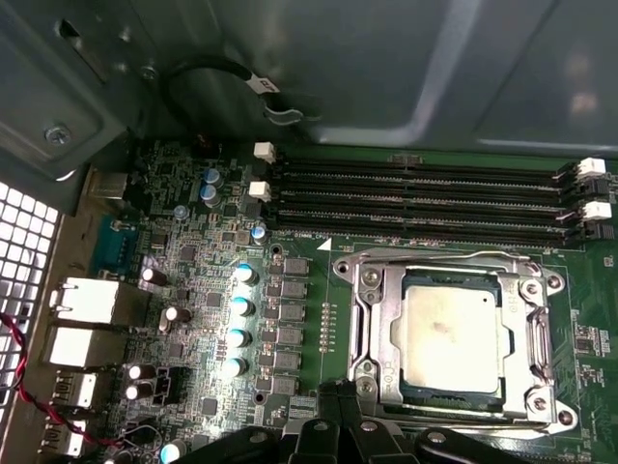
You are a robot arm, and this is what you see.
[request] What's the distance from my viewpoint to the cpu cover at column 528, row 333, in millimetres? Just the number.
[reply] 159
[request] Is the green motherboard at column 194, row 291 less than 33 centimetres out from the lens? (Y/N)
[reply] Y
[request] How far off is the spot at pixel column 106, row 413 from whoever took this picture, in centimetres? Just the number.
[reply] 16.5
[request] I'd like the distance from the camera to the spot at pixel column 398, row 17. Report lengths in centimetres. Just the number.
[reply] 12.4
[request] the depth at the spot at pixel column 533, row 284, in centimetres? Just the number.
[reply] 16.5
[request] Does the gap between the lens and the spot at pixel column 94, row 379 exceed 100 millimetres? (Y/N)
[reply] Y
